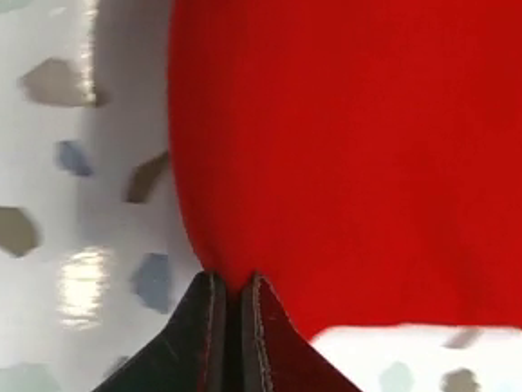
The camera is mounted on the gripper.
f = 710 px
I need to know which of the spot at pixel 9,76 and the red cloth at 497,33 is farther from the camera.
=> the red cloth at 497,33
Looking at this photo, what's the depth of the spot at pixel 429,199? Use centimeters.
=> 21.1 cm
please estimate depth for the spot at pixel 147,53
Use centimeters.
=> 18.1 cm
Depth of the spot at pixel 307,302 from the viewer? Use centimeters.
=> 20.9 cm
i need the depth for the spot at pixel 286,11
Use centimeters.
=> 18.2 cm
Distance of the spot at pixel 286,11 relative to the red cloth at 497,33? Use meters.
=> 0.064 m
